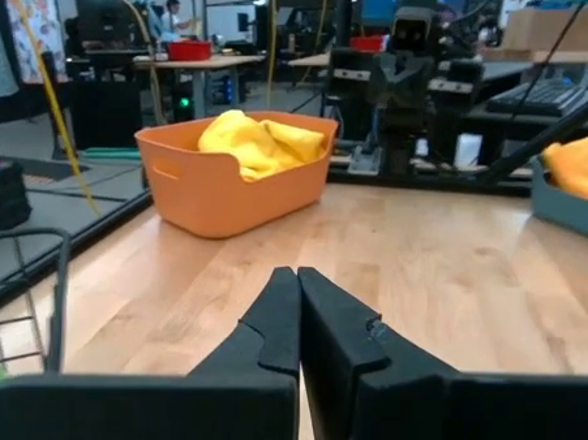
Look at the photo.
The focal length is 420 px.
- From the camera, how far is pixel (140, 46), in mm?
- I'd say 4288mm.
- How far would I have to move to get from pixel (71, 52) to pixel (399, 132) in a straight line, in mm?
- ~4497mm
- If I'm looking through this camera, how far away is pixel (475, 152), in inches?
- Maybe 45.3in.
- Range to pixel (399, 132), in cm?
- Pixel (399, 132) sits about 71.8cm away.
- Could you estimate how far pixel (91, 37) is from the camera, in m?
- 4.026m or so.
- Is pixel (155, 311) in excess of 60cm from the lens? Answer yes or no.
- No
